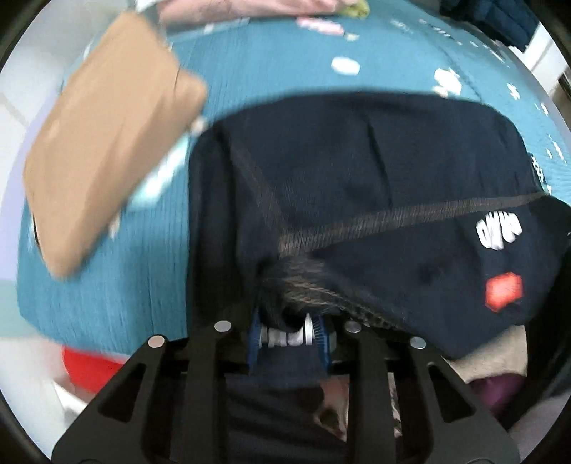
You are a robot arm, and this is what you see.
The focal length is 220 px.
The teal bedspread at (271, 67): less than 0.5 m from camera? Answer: yes
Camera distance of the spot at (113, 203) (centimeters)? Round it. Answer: Estimated at 15 cm.
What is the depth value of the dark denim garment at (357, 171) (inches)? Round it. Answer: Approximately 7 in.
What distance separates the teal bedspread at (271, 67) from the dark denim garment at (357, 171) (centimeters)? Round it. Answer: About 19 cm.
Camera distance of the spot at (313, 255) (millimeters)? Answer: Roughly 156 mm from the viewpoint.
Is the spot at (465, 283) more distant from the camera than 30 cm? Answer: no
